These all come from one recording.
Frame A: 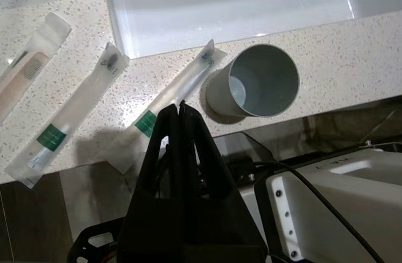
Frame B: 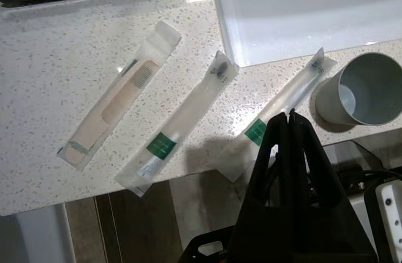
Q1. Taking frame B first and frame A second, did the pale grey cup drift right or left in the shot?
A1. left

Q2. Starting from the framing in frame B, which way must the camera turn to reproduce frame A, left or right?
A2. right

